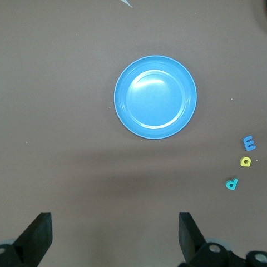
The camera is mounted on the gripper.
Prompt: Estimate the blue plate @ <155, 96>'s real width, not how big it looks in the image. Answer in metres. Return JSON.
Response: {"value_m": 0.196}

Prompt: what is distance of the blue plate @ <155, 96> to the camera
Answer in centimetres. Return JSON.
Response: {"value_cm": 53.1}

